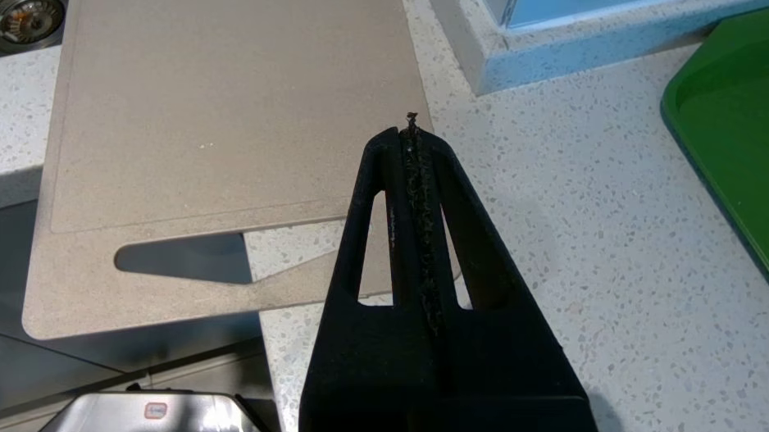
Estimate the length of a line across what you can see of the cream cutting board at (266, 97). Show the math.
Physical span ≈ 25.0 cm
Edges: (50, 119), (420, 83)
Span in pixels = √((420 - 50)² + (119 - 83)²) = 372 px
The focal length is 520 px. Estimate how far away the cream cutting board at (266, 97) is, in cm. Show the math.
Distance from the camera = focal length × physical span / span in pixels = 520 × 25.0 / 372 = 34.9 cm
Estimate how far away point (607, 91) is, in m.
0.346
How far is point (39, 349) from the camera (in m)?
0.726
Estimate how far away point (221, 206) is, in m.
0.315
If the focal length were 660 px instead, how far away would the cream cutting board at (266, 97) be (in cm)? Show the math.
Distance from the camera = focal length × physical span / span in pixels = 660 × 25.0 / 372 = 44.4 cm
